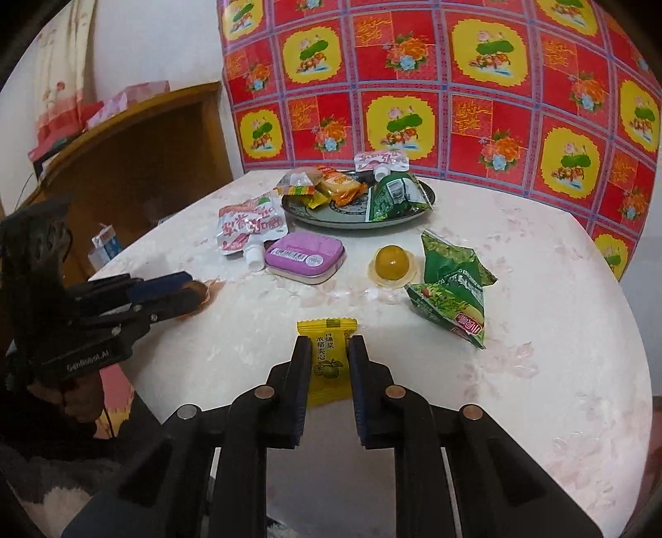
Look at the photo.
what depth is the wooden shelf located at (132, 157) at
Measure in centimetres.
57.0cm
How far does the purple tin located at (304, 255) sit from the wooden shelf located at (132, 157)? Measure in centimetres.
82.5cm
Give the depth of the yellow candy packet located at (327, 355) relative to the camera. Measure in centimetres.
12.1cm
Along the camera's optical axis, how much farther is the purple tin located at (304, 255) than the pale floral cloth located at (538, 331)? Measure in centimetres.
6.3cm
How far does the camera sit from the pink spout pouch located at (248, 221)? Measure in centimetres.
22.0cm
